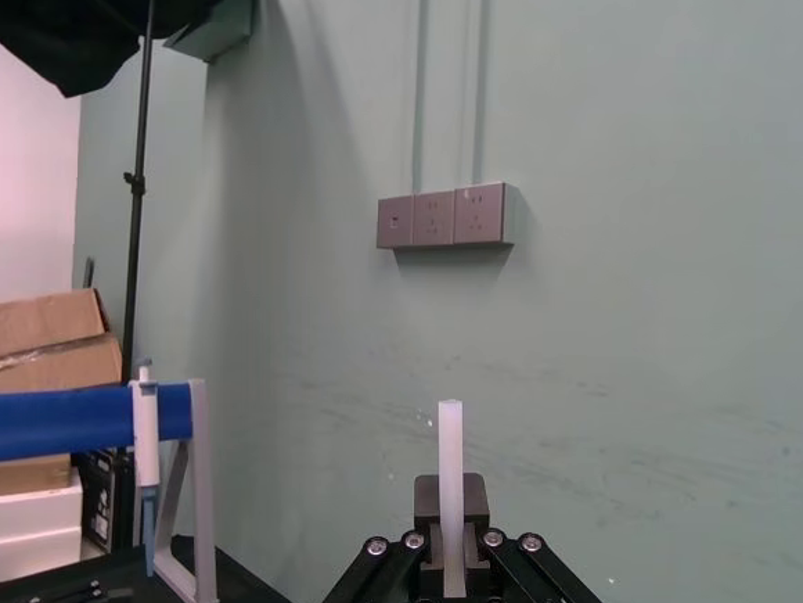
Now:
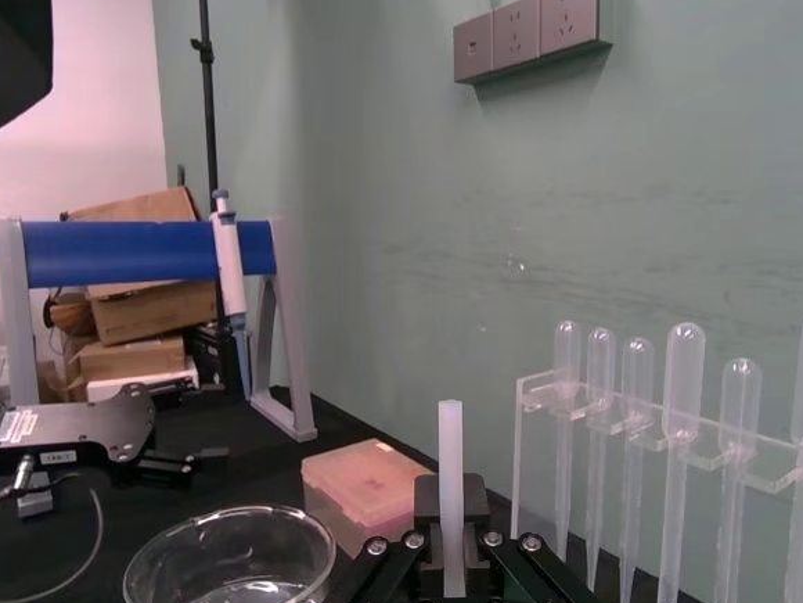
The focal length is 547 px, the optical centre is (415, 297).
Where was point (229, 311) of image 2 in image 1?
[140, 481]
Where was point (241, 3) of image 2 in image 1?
[176, 123]
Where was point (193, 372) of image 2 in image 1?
[77, 489]
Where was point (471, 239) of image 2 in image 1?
[384, 389]
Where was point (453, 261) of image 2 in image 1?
[366, 407]
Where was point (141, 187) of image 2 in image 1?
[42, 277]
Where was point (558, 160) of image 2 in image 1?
[466, 332]
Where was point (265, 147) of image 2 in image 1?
[185, 262]
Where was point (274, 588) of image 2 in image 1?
out of view
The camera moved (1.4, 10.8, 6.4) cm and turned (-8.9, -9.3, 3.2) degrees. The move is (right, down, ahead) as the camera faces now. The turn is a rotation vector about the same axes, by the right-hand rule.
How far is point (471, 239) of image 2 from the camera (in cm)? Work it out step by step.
Match in image 1: (384, 389)
Lens distortion: small
Without the rotation = (384, 389) rotated by (8.9, 9.3, -3.2) degrees = (476, 302)
Parallax in y = 302 − 239 = 63 px
Pixels from centre = 302 − 297 = 5 px
Depth = (focal length × move down − pixels from centre × move ahead) ÷ parallax = (547 × 10.8 − 5 × 6.4) ÷ 63 = (5907.6 − 32) ÷ 63 = 5875.6 ÷ 63 = 93.3 cm
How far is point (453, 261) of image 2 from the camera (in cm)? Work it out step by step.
Match in image 1: (366, 407)
Lens distortion: small
Without the rotation = (366, 407) rotated by (8.9, 9.3, -3.2) degrees = (459, 320)
Parallax in y = 320 − 261 = 59 px
Pixels from centre = 320 − 297 = 23 px
Depth = (focal length × move down − pixels from centre × move ahead) ÷ parallax = (547 × 10.8 − 23 × 6.4) ÷ 59 = (5907.6 − 147.2) ÷ 59 = 5760.4 ÷ 59 = 97.6 cm
